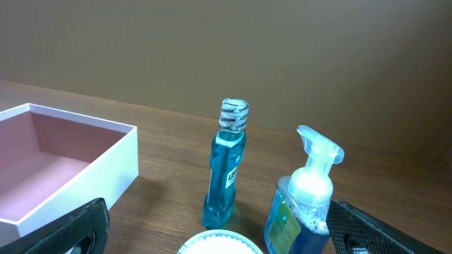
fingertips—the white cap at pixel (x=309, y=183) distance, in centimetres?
15.6 centimetres, roughly.
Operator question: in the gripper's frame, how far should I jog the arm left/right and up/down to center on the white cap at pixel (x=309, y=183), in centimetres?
It's 8.3 centimetres to the right and 7.3 centimetres down in the gripper's frame.
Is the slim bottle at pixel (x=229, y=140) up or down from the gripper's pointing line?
Move the gripper down.
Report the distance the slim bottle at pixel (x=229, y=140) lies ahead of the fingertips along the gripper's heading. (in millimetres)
Around 158 millimetres to go.
